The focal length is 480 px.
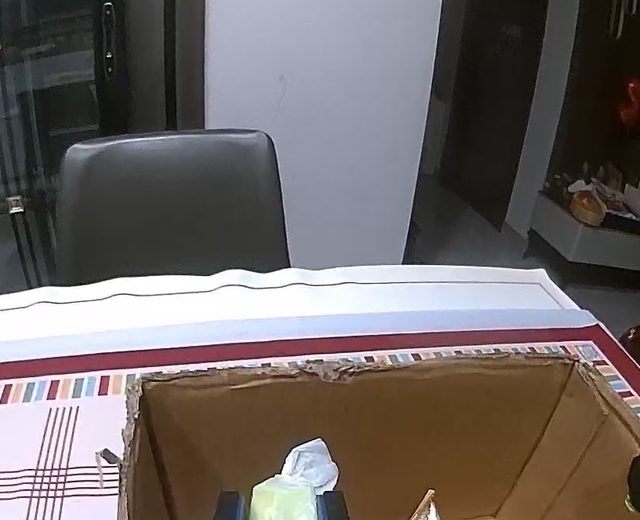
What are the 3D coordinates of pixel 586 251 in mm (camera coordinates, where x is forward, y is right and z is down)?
(2090, 1277, -112)

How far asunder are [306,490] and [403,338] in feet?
1.273

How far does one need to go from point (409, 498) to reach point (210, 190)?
0.626 metres

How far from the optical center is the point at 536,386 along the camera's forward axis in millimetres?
237

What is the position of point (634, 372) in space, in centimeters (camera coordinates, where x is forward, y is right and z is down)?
(48.2, 38.2, 10.8)

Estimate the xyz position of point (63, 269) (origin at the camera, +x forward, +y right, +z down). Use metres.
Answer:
(0.730, -0.426, -0.003)

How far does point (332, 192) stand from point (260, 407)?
46.51 inches

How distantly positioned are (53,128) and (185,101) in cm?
40.4

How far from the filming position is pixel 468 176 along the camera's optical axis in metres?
3.230

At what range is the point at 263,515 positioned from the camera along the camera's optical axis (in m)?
0.104

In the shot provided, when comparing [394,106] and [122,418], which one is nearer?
[122,418]

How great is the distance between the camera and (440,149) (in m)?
3.528

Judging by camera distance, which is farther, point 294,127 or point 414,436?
point 294,127

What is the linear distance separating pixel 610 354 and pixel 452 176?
3090 mm

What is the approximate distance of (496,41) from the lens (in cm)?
275.9

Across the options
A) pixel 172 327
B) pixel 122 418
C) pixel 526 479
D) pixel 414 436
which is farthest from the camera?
pixel 172 327

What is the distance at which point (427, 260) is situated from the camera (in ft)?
7.611

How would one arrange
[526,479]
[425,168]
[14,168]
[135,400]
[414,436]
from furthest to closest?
[425,168] → [14,168] → [526,479] → [414,436] → [135,400]

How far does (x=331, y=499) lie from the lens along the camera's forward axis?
0.341 ft

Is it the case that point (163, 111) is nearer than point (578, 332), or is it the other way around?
point (578, 332)

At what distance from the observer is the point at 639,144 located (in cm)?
223.0

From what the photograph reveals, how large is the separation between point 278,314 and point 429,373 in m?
0.300

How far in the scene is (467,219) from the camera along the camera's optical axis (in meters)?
2.933
